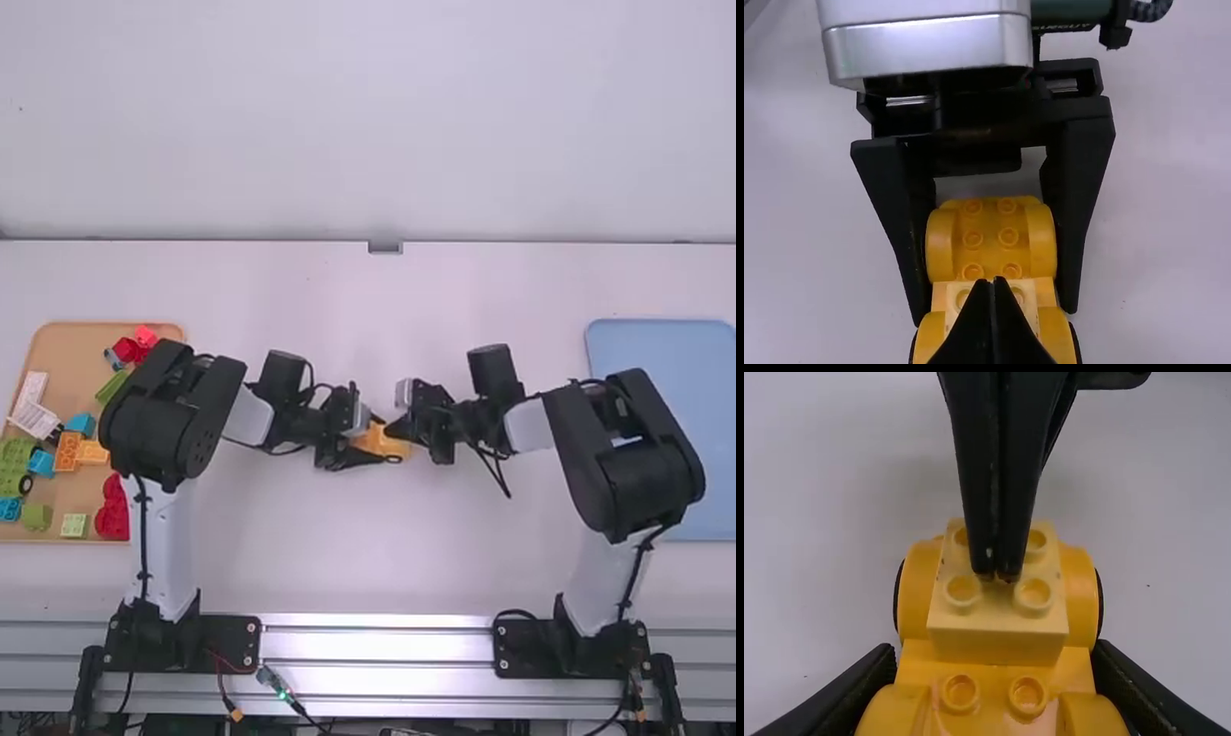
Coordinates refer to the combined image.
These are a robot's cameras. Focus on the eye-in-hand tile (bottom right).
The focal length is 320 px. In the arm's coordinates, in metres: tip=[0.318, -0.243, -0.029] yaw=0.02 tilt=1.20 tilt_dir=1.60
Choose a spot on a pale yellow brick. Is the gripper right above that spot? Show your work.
Pale yellow brick: pixel (996, 633)
Going straight down, the gripper lands at: (992, 660)
Error right in the picture ≈ 0.002 m
Error up in the picture ≈ -0.004 m
Picture right, in the arm's axes = (cos(yaw), sin(yaw)) = (cos(0.02), sin(0.02)) = (1.000, 0.020)
Picture up, in the arm's axes = (-sin(yaw), cos(yaw)) = (-0.020, 1.000)
Move = error right · picture right + error up · picture up = 0.002 · (1.000, 0.020) + (-0.004) · (-0.020, 1.000) = (0.002, -0.004) m
Goal = tip + move = (0.318, -0.243) + (0.002, -0.004) = (0.320, -0.247) m
Length of the move = √(0.002² + (-0.004)²) = 0.004 m
Lined up (within 0.02 m)? 0.004 < 0.02, so yes
